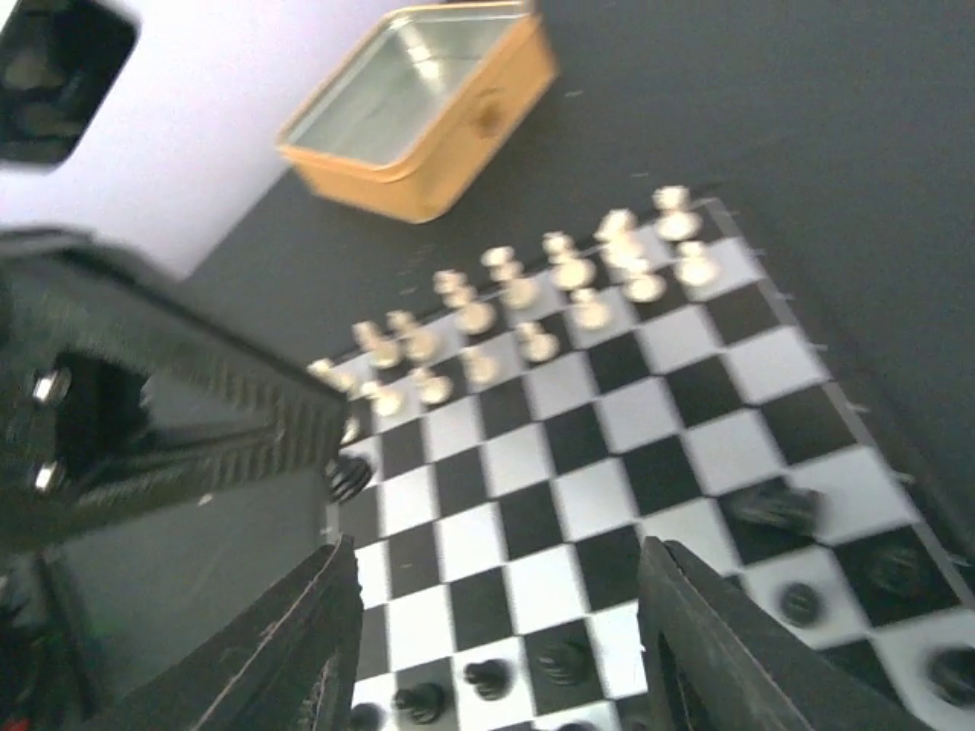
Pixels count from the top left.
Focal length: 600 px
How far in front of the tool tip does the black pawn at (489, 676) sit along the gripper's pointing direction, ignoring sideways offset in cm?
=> 9.3 cm.
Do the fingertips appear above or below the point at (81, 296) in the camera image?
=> Below.
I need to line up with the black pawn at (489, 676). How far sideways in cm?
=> Left by 0.1 cm.
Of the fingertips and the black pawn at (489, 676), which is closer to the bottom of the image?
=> The black pawn at (489, 676).
